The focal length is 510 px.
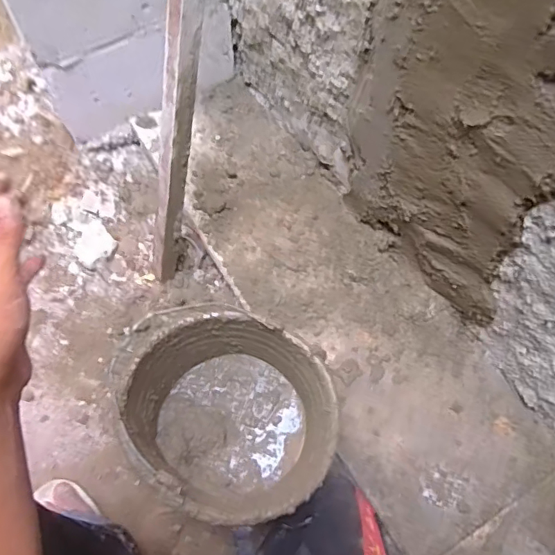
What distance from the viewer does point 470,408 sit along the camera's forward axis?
0.84 m

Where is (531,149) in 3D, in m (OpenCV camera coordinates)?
(0.290, -0.146, 0.590)

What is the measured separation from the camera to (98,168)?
45.26 inches

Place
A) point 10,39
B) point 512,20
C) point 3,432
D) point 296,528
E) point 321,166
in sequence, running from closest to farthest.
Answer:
point 3,432, point 512,20, point 296,528, point 321,166, point 10,39

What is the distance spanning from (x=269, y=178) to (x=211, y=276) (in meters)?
0.25

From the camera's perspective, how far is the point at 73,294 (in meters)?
1.01

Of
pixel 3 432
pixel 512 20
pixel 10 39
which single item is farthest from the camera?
pixel 10 39

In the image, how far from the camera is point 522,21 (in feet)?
1.71

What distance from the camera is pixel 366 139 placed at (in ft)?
2.87

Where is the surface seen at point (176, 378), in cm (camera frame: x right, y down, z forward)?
(-16.2, 16.2, 81.8)

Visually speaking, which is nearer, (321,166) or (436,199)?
(436,199)

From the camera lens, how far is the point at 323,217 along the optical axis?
3.414 feet

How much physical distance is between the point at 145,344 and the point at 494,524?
0.56 metres

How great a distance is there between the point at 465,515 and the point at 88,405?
2.089 feet

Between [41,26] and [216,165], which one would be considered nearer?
[41,26]

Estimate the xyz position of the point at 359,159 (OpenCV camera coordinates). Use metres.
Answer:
(0.147, -0.213, 0.927)

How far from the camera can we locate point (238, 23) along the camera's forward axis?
112.6 cm

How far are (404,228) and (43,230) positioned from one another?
740 millimetres

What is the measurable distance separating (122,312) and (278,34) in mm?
620

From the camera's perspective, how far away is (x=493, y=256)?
2.435ft

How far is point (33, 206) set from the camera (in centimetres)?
110.2

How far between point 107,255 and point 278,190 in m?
0.37

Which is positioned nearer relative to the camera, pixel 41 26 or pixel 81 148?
pixel 41 26
